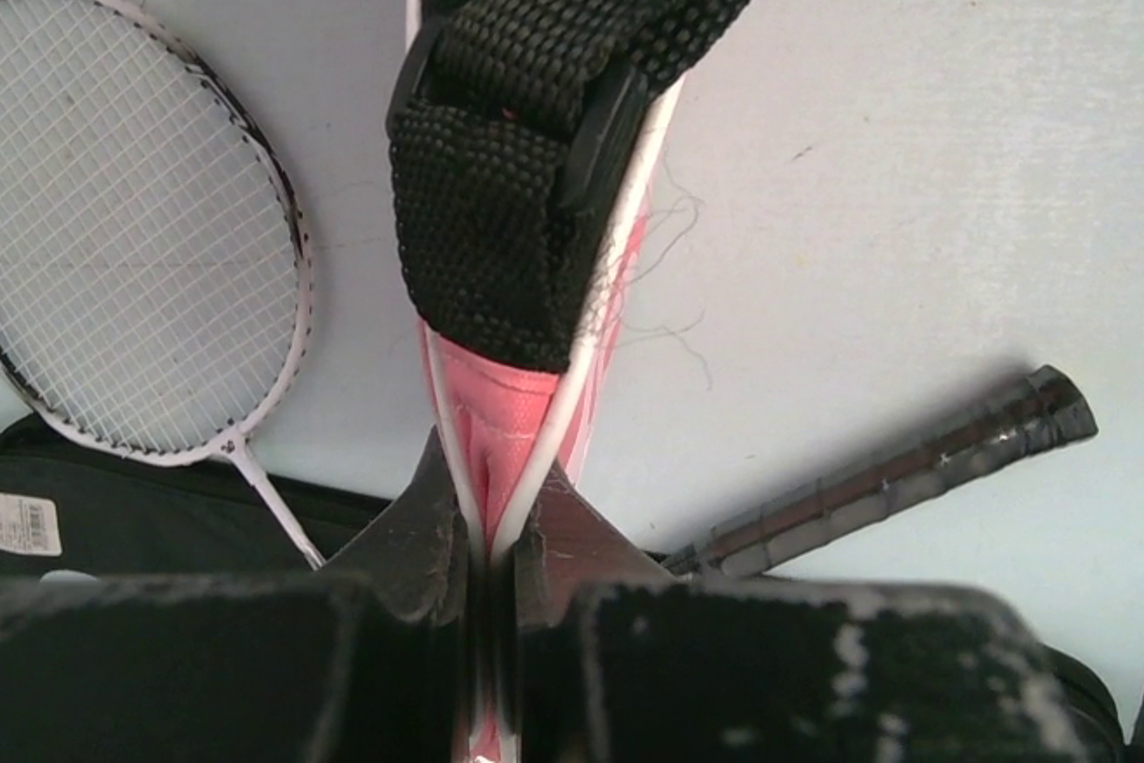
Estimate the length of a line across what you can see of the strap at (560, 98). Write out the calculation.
Physical size ≈ 2.7 cm
Edges: (427, 27), (633, 138)
Size in pixels = √((633 − 427)² + (138 − 27)²) = 234 px
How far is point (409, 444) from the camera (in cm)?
36.5
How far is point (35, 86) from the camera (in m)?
0.354
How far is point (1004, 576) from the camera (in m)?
0.323
